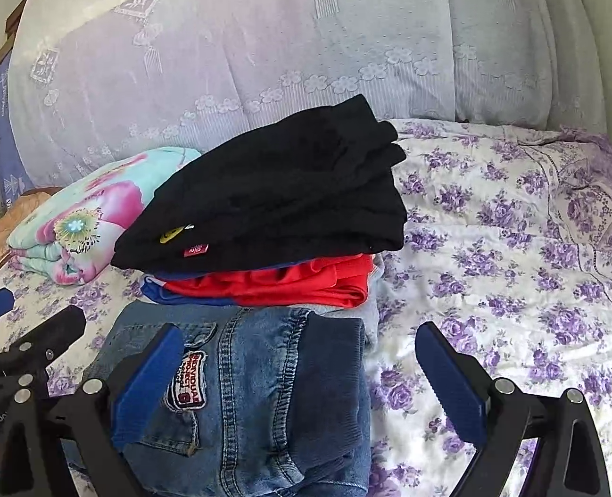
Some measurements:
Seen from the camera, of pixel (193,124) and the dark blue ribbed waistband at pixel (332,385) the further one is pixel (193,124).
When pixel (100,324) and pixel (269,486) are compared by camera distance, the farther is pixel (100,324).
Of pixel (209,354) and pixel (171,140), the lower depth value goes to pixel (209,354).
From the viewpoint of this photo, pixel (235,284) is 0.253 meters away.
Pixel (308,429) appears at a camera distance of 0.136 meters.
Between pixel (171,140) and the dark blue ribbed waistband at pixel (332,385), the distance is 0.714 meters.
